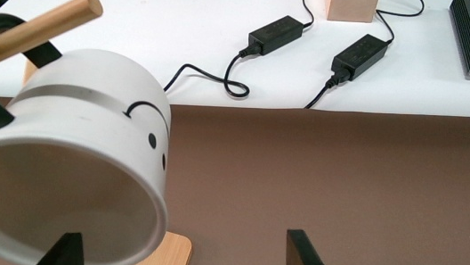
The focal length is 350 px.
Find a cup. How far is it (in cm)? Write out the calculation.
Location: (64, 158)
Edge pixels: (0, 257), (163, 91)
Apparent size = sqrt((163 - 0)^2 + (257 - 91)^2) = 233 px
Physical size ≈ 11.6 cm
Depth = focal length * physical size / apparent size = 350 * 11.6 / 233 = 17.4 cm
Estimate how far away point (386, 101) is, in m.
0.565
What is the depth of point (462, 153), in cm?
47.1
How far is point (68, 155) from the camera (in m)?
0.190
